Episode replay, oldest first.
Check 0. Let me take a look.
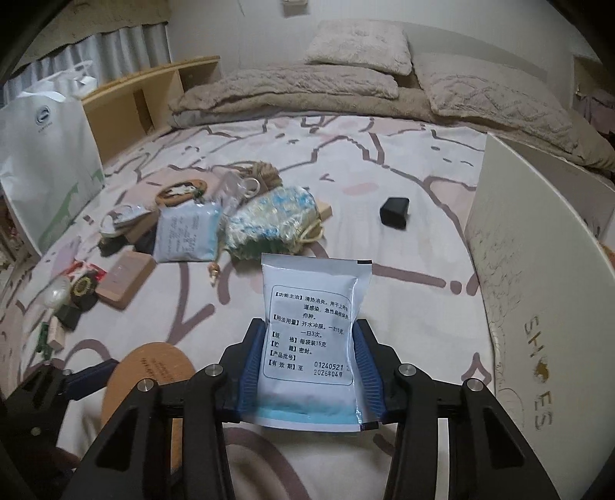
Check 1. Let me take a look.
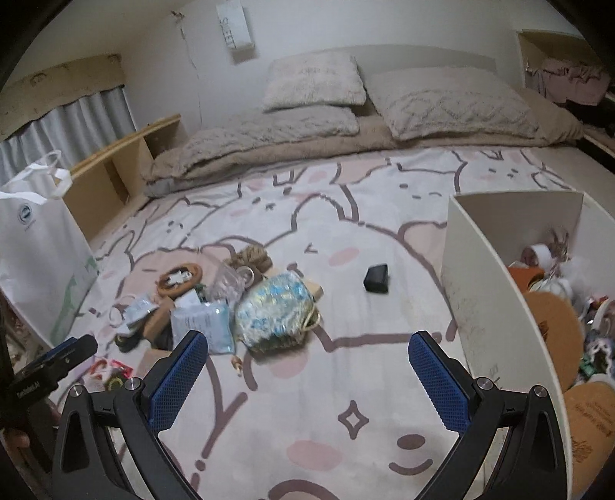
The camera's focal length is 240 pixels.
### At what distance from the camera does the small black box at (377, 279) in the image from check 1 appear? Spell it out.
twenty-seven centimetres

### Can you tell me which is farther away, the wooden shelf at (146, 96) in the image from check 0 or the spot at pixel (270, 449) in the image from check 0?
the wooden shelf at (146, 96) in the image from check 0

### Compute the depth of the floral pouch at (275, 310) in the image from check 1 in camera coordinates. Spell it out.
twenty-seven centimetres

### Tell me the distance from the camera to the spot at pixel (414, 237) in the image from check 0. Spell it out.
twenty-two centimetres

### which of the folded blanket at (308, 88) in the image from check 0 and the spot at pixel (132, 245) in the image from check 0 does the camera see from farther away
the folded blanket at (308, 88) in the image from check 0

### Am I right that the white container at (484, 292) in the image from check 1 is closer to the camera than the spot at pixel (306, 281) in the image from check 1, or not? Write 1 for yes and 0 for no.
1

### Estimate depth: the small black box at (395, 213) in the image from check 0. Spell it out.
twenty-two centimetres

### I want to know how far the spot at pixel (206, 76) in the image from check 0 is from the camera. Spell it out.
eighty-nine centimetres

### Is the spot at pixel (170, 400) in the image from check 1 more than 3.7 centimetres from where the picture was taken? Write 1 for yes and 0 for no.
1

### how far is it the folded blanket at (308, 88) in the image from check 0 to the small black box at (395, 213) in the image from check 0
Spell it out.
sixty-three centimetres

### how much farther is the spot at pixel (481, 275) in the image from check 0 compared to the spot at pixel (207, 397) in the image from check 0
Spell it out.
eleven centimetres

